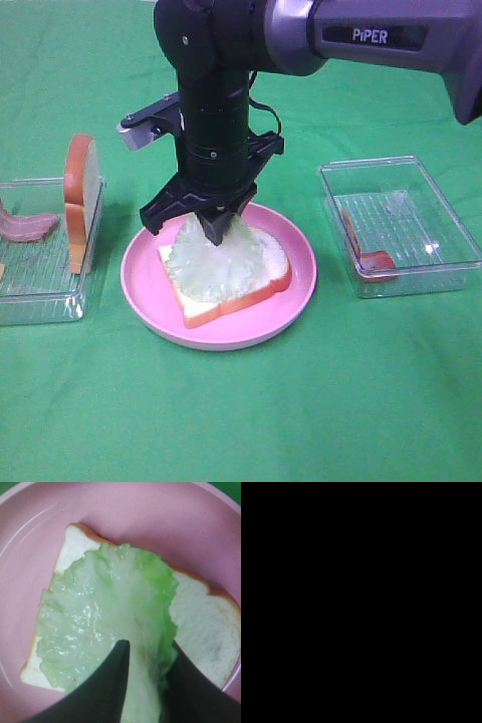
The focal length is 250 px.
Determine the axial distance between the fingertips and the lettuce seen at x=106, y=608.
1 centimeter.
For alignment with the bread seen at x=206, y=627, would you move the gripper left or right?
Right.
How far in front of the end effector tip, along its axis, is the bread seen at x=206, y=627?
3 centimeters.
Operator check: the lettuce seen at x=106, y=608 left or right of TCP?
Left.
